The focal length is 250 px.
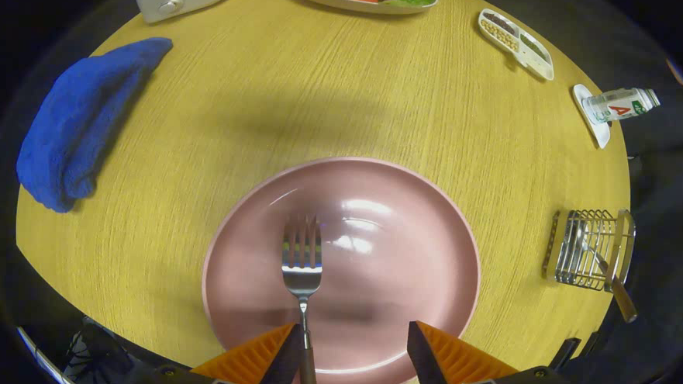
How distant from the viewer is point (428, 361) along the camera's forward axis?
0.089m

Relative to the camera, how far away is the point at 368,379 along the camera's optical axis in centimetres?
15.3

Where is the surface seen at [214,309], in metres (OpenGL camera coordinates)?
(-0.092, -0.089, -0.144)

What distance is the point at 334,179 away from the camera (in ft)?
0.595

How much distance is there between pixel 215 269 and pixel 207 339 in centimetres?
8.7

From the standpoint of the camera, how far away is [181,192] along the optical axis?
17.7 centimetres

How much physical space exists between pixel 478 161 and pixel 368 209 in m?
0.130

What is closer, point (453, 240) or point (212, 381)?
point (212, 381)

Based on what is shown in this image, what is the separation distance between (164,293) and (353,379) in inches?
7.13

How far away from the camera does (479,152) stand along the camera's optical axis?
226 millimetres

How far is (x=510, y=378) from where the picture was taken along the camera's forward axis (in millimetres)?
52

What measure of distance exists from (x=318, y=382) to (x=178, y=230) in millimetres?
181

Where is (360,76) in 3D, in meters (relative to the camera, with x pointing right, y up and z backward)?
(0.015, 0.126, -0.216)

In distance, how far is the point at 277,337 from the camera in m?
0.115

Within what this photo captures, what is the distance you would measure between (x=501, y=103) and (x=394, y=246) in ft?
0.774

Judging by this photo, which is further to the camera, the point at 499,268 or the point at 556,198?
the point at 556,198

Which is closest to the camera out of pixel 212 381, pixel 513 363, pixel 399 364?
pixel 212 381

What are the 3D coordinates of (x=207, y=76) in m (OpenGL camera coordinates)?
(-0.126, 0.131, -0.193)

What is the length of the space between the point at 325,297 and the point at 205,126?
189 mm

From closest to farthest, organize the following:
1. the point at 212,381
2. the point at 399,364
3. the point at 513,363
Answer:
the point at 212,381, the point at 399,364, the point at 513,363

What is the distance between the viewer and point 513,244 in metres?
0.221

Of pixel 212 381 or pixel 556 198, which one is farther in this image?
pixel 556 198

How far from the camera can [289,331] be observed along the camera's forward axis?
0.123 meters
